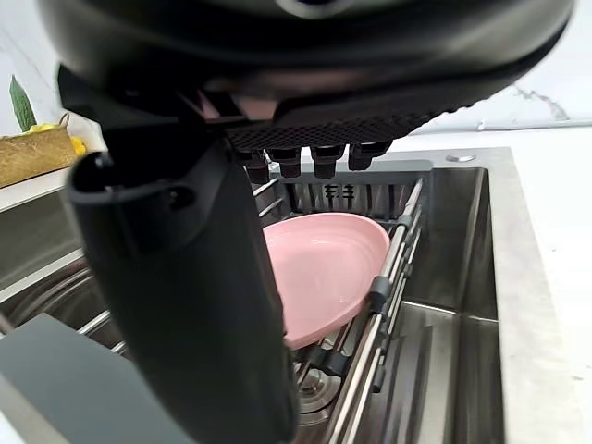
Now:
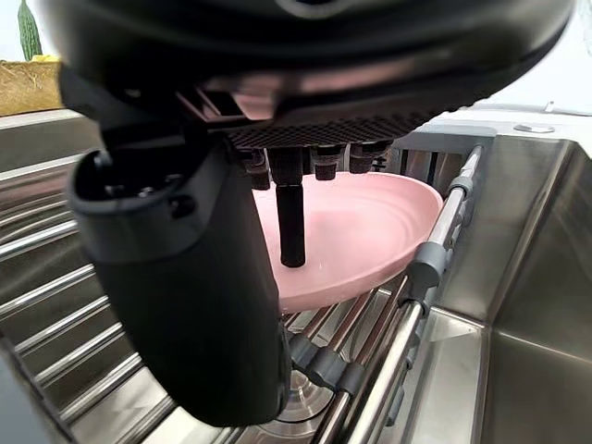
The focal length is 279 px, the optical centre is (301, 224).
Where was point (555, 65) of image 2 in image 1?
hidden
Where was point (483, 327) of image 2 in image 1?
[454, 313]
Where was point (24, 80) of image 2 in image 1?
[26, 149]
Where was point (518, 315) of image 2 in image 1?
[477, 301]
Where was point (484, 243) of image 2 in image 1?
[440, 248]
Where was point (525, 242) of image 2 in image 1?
[469, 244]
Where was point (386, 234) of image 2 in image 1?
[356, 261]
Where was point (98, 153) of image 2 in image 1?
on the gripper
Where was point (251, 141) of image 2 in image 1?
on the gripper
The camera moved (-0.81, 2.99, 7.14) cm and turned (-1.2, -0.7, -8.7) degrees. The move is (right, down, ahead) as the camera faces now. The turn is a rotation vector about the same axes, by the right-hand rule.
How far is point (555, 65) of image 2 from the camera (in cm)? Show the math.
Match in image 1: hidden, so can't triangulate
Depth ≈ 30.3 cm
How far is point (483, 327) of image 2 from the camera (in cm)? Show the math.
Match in image 1: (454, 313)
Lens distortion: small
With the camera's turn undone = (454, 313) rotated by (1.2, 0.7, 8.7) degrees = (442, 329)
Shift in x = 442 - 483 = -41 px
Pixels from centre = 442 - 301 = 141 px
Depth = (focal length * move right - pixels from centre * move ahead) / shift = (279 * (-0.81) - 141 * 7.14) / (-41) = (-225.99 - 1006.74) / (-41) = -1232.73 / (-41) = 30.1 cm
